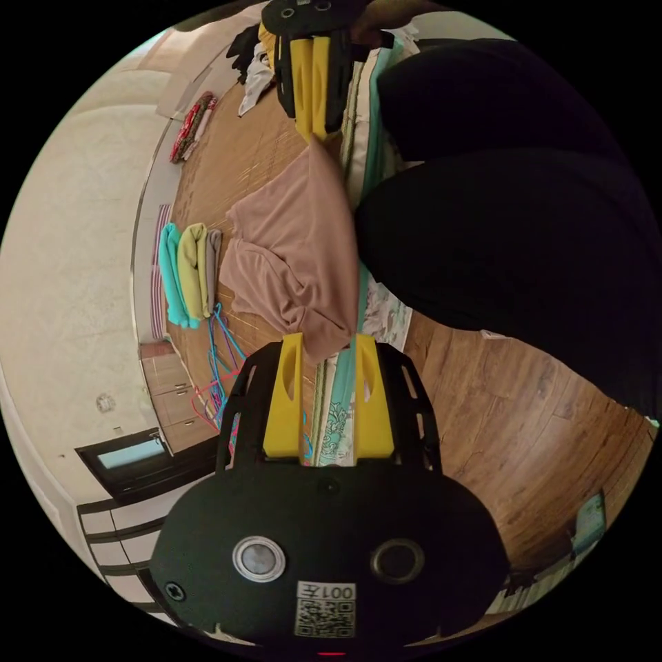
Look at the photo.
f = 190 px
The depth of the surface at (352,505) is 4.1 centimeters.
The distance from the camera to the surface at (418,318) is 63.1 centimeters.
From the lens, the surface at (380,362) is about 9.8 centimeters away.
The estimated distance from the surface at (185,475) to the surface at (198,191) is 294.6 centimeters.
Measured from the camera, the surface at (194,351) is 69.2 centimeters away.
The Euclidean distance from the surface at (380,362) to the surface at (418,318) measures 59.7 centimeters.
